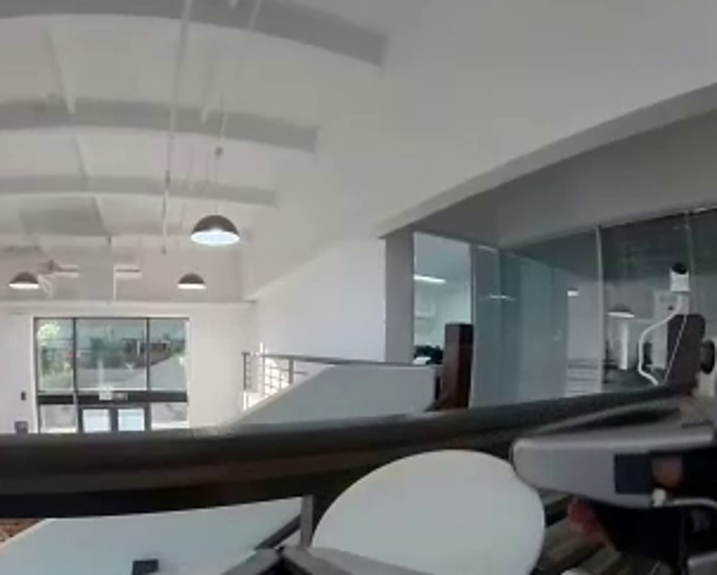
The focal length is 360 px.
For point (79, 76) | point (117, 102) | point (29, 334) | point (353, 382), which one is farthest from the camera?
point (29, 334)

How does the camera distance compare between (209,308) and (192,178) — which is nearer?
(192,178)

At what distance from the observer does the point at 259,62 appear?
10.034ft

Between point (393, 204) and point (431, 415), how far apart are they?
2.658m

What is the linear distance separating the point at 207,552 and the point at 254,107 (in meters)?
4.061

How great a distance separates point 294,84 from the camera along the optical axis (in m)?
3.410

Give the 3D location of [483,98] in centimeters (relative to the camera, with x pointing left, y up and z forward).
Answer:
(-78.3, 115.8, 217.5)

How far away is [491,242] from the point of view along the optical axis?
4.302 m

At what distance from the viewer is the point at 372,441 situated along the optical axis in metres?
0.380

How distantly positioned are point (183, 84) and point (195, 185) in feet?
6.246

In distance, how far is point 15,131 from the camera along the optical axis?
8.658 feet

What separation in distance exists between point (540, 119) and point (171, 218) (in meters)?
5.141

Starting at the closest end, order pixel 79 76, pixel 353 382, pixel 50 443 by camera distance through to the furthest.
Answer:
1. pixel 50 443
2. pixel 353 382
3. pixel 79 76

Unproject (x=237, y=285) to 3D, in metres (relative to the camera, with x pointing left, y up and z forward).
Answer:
(2.098, 0.090, 6.108)

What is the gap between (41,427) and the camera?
3.851 meters

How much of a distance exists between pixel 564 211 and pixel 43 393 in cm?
721.0

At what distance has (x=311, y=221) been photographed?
170.78 inches

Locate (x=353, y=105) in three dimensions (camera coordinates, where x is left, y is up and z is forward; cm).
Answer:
(-0.6, 182.6, 357.6)

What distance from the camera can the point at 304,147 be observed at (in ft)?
13.905

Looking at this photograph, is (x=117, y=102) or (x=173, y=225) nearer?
(x=117, y=102)

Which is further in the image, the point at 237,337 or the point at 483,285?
the point at 237,337

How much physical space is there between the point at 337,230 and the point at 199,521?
2.980 m

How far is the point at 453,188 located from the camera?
2.427 m
